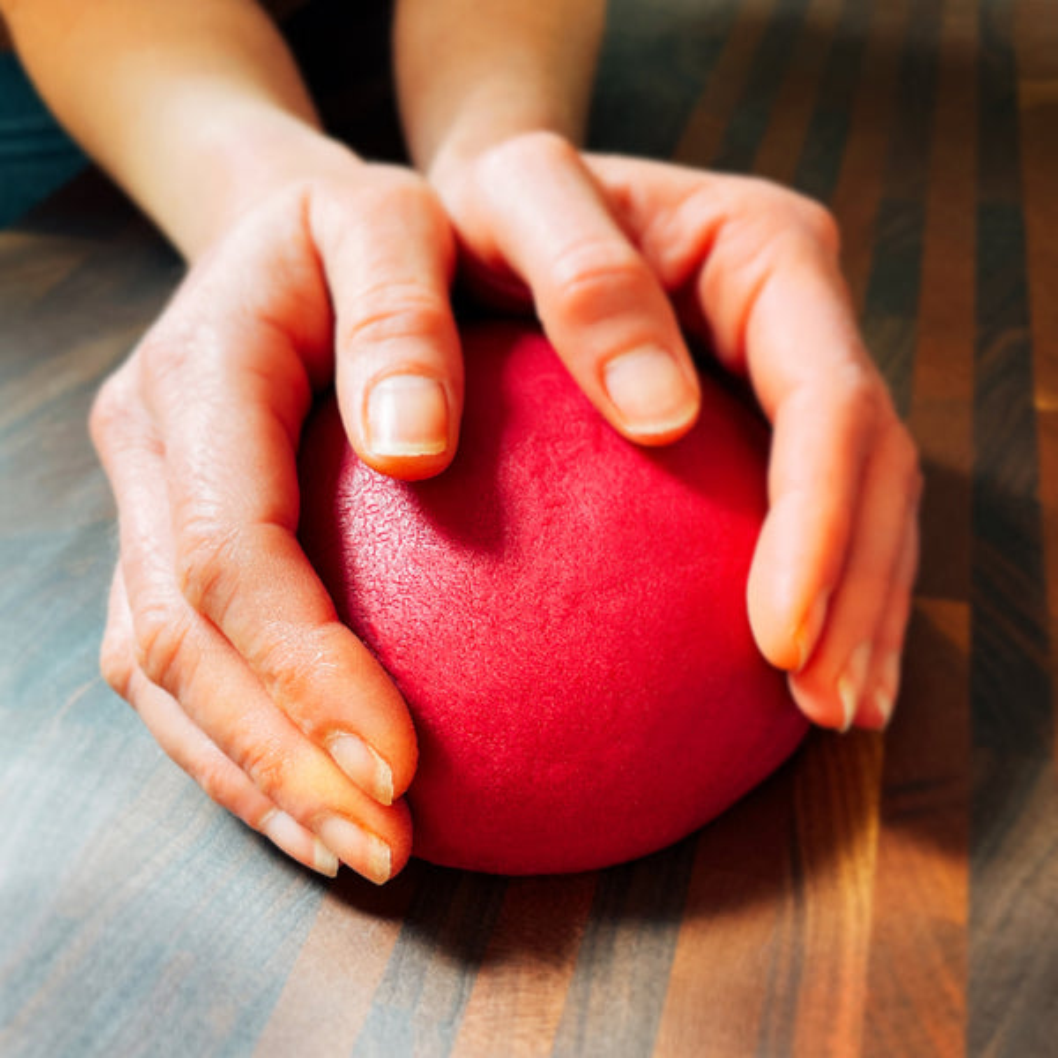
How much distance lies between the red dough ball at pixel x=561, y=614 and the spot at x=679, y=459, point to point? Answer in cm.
~5.1 cm

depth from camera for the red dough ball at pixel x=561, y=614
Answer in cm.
It's 35.4 cm away.

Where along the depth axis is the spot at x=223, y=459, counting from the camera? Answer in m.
0.368 m.

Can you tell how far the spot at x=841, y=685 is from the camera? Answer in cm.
37.5 cm or so.

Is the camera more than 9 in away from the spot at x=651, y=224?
Yes

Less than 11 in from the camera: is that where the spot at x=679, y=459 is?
No

